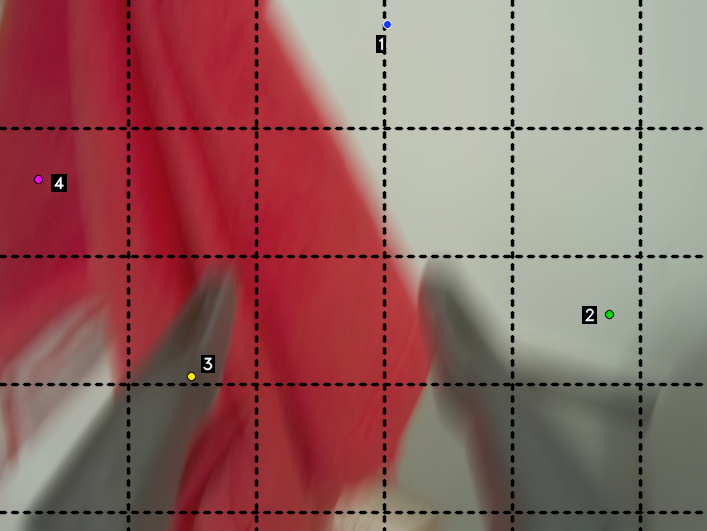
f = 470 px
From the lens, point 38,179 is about 14 centimeters away.
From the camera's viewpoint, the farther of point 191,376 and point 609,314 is point 609,314.
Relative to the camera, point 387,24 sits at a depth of 57 centimeters.
